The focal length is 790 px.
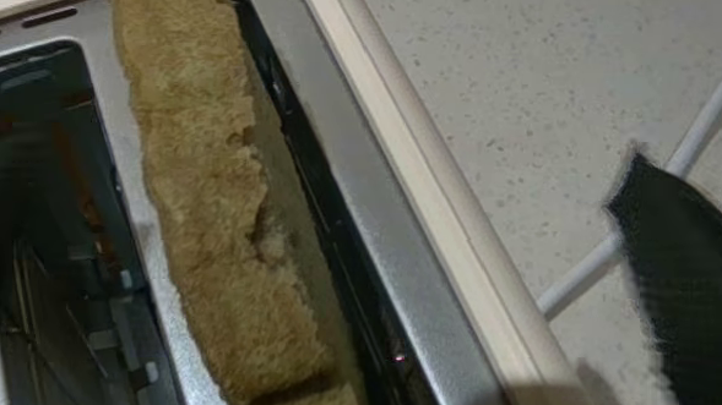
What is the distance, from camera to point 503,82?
1.282ft

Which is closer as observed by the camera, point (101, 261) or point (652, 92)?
point (101, 261)

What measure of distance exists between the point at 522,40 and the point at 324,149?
26.7 cm

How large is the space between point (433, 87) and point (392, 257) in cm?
24.6

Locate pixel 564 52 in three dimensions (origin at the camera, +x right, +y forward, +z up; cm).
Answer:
(9.8, 40.4, 7.4)

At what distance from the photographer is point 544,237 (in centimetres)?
34.7

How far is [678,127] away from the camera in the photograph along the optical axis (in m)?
0.383

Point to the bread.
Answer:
[212, 185]

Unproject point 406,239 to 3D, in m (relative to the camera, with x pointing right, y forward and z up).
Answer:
(0.008, 0.153, -0.007)

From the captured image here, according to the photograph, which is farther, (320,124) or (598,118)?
(598,118)

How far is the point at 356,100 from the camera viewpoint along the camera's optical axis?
0.169 metres

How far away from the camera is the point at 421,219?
0.507 feet

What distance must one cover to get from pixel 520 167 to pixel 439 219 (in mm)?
219

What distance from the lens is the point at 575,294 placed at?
0.333 metres

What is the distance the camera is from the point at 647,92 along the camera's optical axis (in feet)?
1.290

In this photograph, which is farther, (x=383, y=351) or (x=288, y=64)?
(x=288, y=64)

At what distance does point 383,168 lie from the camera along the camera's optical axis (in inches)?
6.33
